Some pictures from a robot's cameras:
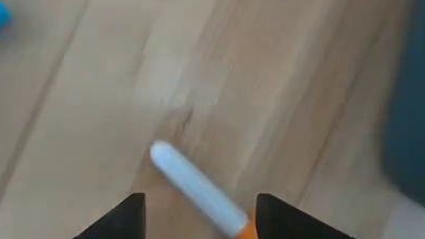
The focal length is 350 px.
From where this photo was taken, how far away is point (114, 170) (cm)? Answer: 13.5 cm
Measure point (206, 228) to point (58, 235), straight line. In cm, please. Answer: 6.3 cm
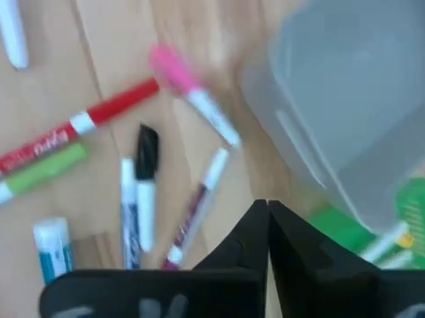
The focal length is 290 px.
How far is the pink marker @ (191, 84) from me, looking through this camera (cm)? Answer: 20.7 cm
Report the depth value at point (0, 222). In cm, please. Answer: 19.4 cm
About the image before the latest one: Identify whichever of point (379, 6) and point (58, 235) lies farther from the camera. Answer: point (379, 6)
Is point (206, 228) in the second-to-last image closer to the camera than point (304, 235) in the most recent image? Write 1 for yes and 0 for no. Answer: 0
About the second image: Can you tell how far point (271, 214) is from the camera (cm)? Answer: 9.0 cm
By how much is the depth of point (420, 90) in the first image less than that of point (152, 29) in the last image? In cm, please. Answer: 4.2 cm
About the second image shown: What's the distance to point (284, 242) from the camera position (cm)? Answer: 7.7 cm
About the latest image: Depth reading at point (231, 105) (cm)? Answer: 21.6 cm
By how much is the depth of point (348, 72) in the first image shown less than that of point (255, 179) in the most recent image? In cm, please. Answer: 5.9 cm
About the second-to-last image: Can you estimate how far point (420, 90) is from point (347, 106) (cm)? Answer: 2.8 cm
